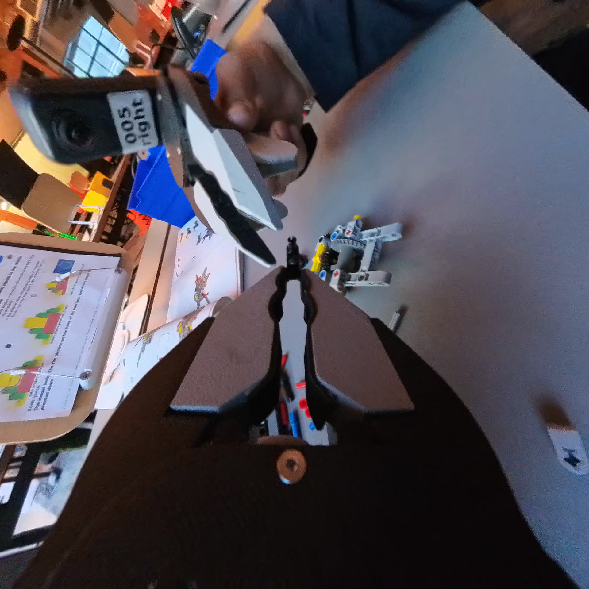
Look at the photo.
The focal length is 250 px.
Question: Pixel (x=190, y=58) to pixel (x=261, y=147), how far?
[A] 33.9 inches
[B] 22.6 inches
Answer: [A] 33.9 inches

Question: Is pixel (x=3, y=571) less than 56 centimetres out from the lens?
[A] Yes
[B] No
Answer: [B] No

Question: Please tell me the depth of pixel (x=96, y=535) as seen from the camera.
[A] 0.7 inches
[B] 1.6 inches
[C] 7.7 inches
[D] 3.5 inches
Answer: [B] 1.6 inches

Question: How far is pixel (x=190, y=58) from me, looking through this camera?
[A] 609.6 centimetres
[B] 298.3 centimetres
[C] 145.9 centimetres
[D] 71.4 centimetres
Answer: [D] 71.4 centimetres

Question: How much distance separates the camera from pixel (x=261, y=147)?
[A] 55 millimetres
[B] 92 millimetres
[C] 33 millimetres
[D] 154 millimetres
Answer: [D] 154 millimetres

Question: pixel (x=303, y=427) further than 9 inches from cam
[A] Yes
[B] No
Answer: [B] No

